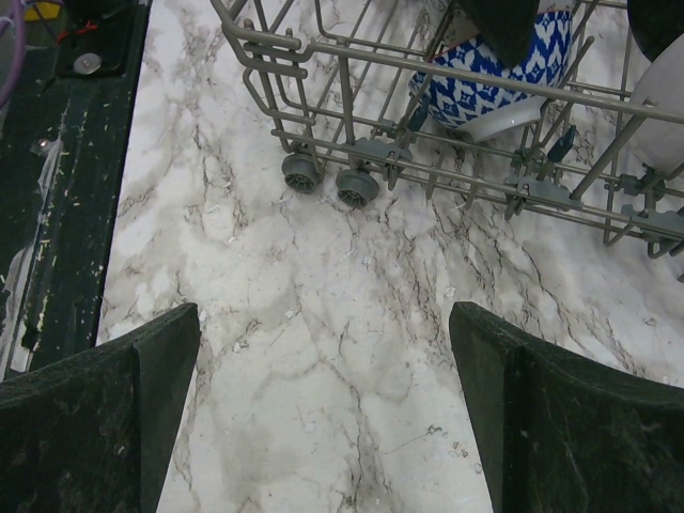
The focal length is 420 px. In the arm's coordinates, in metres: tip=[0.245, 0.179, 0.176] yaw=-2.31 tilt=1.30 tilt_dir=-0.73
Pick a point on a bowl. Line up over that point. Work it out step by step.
Bowl: at (456, 102)
Going straight down, the gripper lands at: (342, 379)
Offset right in the picture ≈ 0.084 m
Offset up in the picture ≈ 0.172 m
Picture right, in the arm's axes = (cos(yaw), sin(yaw)) = (cos(-2.31), sin(-2.31)) = (-0.674, -0.739)
Picture up, in the arm's axes = (-sin(yaw), cos(yaw)) = (0.739, -0.674)
Move = offset right × picture right + offset up × picture up = 0.084 × (-0.674, -0.739) + 0.172 × (0.739, -0.674) = (0.070, -0.178) m
New position = tip + move = (0.245, 0.179) + (0.070, -0.178) = (0.315, 0.001) m
Length of the move = √(0.070² + (-0.178)²) = 0.191 m
Lined up to begin with (within 0.02 m)? 0.191 ≥ 0.02, so no
